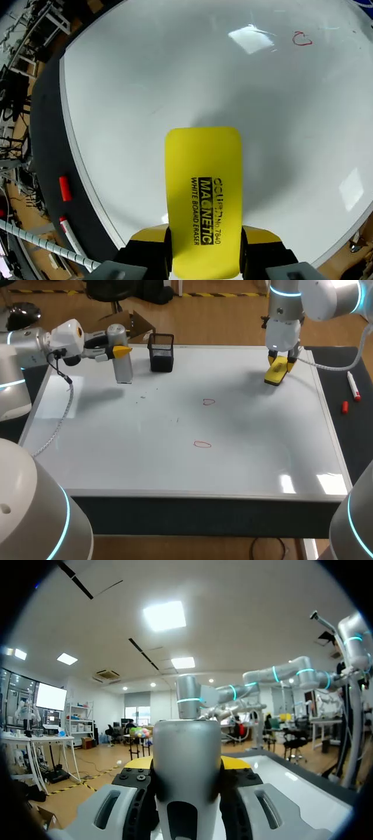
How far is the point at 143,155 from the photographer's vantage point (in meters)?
0.17

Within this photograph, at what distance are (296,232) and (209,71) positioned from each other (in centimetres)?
20.1

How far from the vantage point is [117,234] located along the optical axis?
160mm

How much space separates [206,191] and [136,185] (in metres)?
0.10

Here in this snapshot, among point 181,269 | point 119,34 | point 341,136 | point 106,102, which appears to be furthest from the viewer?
point 119,34

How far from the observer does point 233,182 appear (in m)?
0.08

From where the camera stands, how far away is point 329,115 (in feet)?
0.41

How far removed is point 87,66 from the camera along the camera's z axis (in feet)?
0.70

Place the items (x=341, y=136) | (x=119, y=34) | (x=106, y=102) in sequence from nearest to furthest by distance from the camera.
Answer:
(x=341, y=136), (x=106, y=102), (x=119, y=34)

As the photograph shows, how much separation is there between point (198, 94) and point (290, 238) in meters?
0.18

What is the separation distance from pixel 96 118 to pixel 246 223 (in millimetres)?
219

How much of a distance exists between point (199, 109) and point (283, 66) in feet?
0.37

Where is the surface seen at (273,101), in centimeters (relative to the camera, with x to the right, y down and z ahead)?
(8.8, -4.2, 14.3)

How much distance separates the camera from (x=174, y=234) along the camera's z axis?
8.2 cm

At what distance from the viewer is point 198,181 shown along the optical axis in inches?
3.37

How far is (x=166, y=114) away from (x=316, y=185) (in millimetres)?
179

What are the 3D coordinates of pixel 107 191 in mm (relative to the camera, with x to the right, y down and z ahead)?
(-97, 59, 170)

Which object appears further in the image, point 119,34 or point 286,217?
point 119,34

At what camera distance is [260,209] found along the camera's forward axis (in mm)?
131

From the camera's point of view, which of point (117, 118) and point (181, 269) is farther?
point (117, 118)

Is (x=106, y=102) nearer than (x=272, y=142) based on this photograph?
No

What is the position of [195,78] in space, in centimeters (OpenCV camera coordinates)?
(0.8, -6.7, 16.5)

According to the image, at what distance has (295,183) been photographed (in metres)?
0.13
